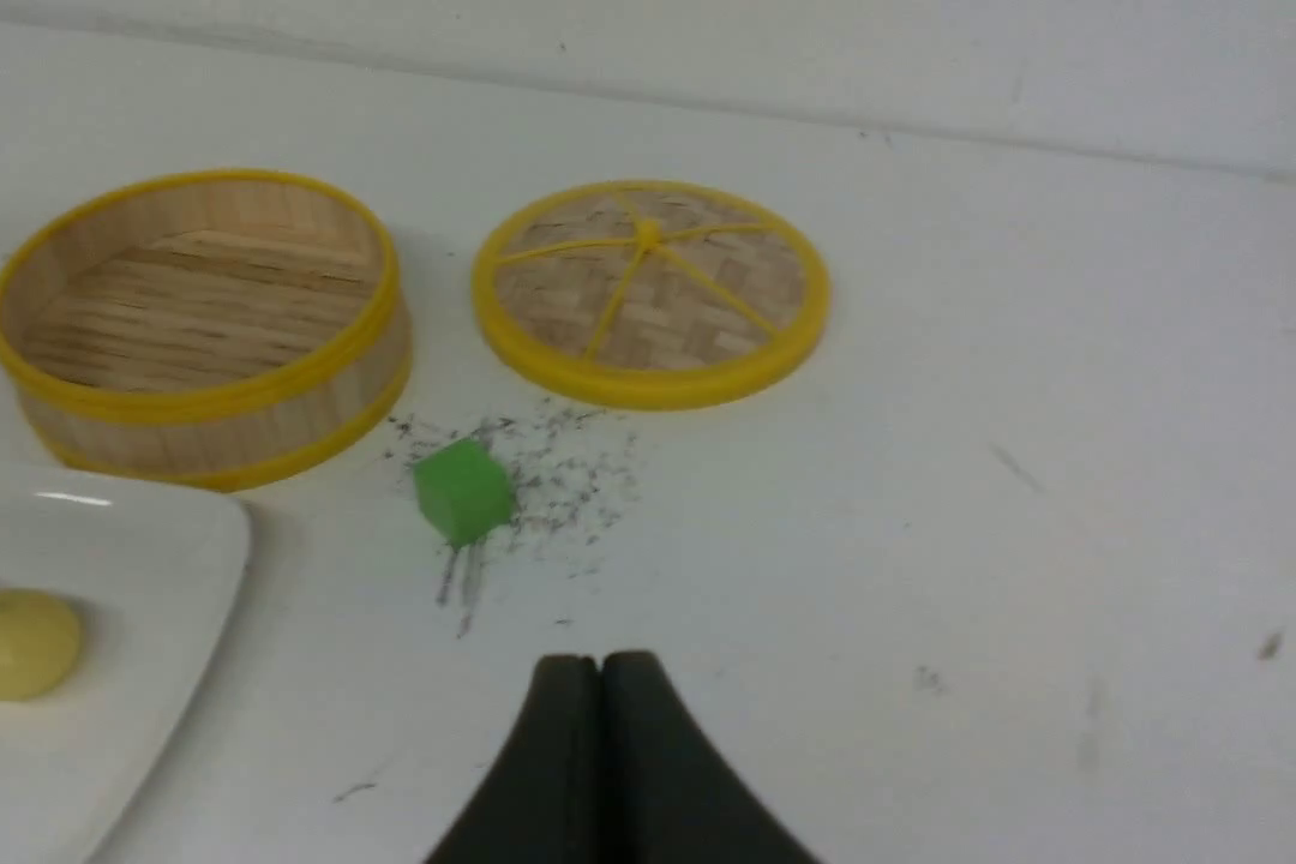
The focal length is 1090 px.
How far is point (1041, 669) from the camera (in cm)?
48.3
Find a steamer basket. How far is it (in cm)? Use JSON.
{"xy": [199, 322], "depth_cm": 62.6}
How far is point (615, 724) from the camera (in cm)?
9.7
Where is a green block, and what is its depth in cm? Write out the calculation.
Position in the image: (466, 496)
Opposite edges: (441, 450), (485, 531)
Span in pixels = sqrt((485 - 441)^2 + (531 - 450)^2) = 92 px
Actual span ≈ 4.6 cm
Distance = focal length * actual span / span in pixels = 1090 * 4.6 / 92 = 54.5 cm
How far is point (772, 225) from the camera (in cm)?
68.0
